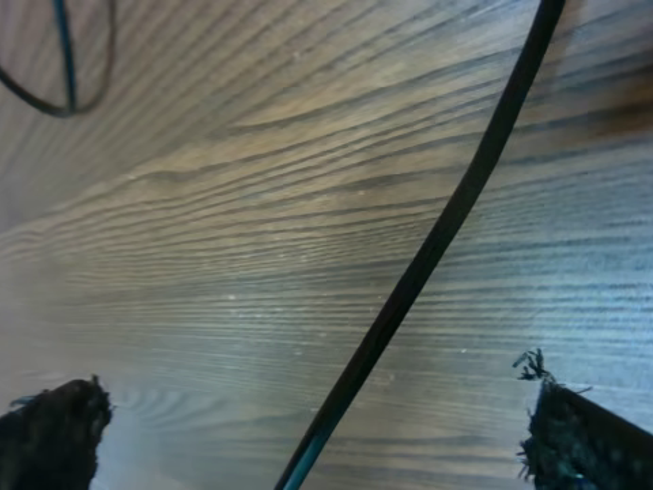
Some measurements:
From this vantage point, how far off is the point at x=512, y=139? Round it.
14 cm.
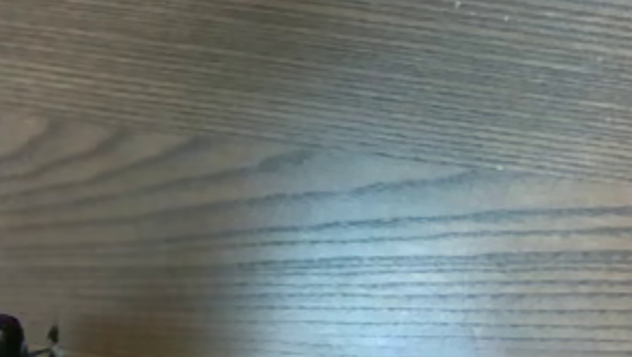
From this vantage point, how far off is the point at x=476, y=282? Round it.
32 cm.
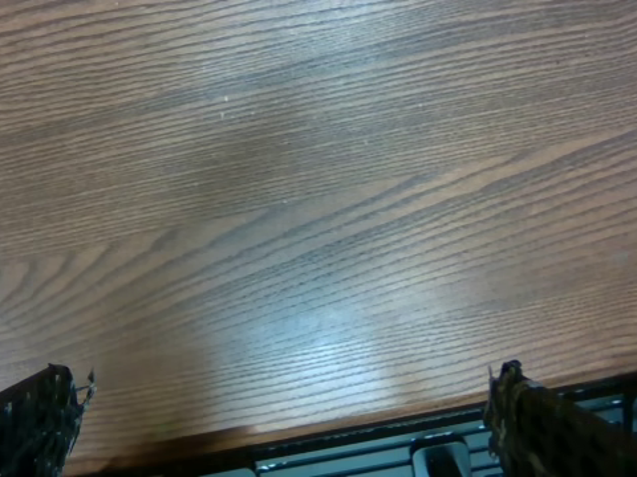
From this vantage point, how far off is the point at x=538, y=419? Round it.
8 cm.
